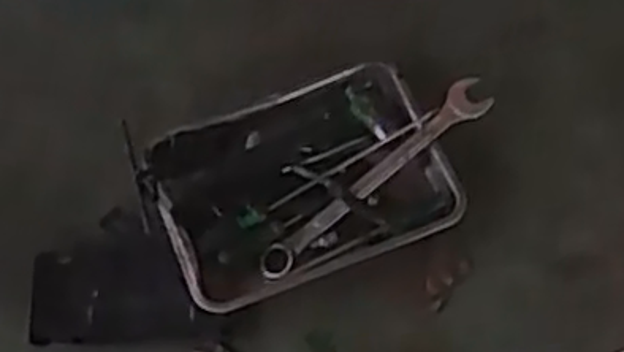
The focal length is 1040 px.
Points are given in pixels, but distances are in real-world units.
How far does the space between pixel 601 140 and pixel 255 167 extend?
0.606 m

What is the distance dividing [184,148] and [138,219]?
12.1 cm

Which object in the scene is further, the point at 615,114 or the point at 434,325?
the point at 615,114

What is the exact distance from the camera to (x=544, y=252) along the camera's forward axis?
1.386 metres

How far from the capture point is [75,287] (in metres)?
1.393

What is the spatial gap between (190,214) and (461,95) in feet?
1.347

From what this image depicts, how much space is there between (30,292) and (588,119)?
0.926 meters

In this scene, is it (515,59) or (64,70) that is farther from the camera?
(515,59)

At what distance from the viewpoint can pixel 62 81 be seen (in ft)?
4.958

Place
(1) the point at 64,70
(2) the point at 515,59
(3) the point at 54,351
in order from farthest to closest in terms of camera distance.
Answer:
(2) the point at 515,59 > (1) the point at 64,70 > (3) the point at 54,351

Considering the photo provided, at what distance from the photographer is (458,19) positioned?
162.1 centimetres

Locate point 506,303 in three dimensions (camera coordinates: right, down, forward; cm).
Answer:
(25.7, 16.9, 137.9)

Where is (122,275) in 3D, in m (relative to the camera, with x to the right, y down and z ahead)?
(-0.257, 0.134, 1.404)

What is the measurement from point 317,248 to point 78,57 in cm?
44.4

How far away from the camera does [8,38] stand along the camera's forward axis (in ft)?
4.944

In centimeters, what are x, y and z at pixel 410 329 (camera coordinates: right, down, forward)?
(13.1, 20.2, 137.1)

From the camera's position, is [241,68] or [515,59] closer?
[241,68]

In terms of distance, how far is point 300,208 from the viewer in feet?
4.650

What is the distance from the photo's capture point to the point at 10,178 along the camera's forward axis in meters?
1.547

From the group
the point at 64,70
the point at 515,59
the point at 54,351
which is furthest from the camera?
the point at 515,59

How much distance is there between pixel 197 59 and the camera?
142.5 centimetres

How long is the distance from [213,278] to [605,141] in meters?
0.714

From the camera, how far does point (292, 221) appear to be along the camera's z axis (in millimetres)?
1411
